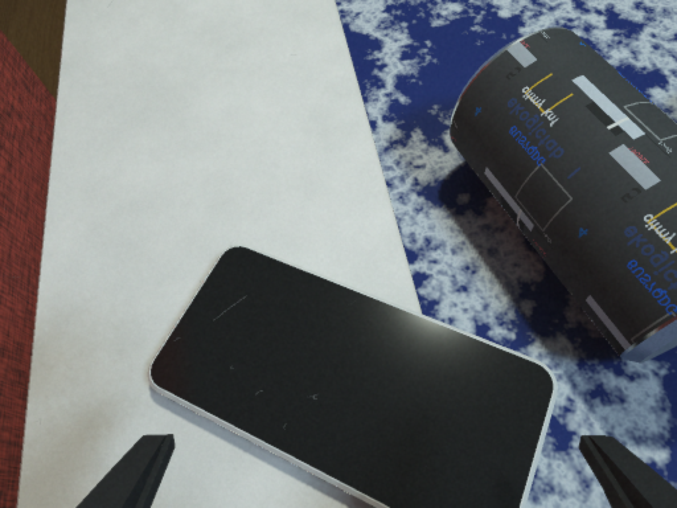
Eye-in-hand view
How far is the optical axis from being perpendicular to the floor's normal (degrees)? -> 61
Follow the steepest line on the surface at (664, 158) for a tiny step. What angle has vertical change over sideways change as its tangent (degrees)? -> 1
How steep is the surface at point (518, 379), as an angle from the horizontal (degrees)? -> 0
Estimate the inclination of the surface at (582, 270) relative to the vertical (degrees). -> 12
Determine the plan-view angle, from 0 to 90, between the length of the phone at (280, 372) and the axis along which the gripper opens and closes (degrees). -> 26
